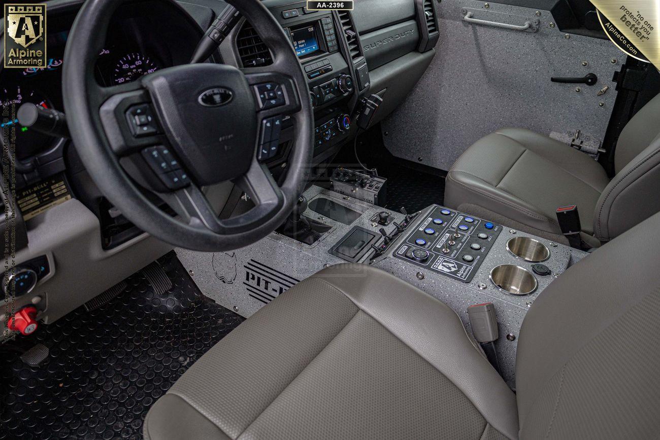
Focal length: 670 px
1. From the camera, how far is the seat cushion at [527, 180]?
roughly 156.1 cm
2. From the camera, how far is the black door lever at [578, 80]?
roughly 182.1 cm
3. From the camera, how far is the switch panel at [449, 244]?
roughly 137.1 cm
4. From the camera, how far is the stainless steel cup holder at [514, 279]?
roughly 131.6 cm
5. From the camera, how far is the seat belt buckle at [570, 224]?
roughly 138.0 cm
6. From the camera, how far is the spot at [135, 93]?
roughly 97.4 cm
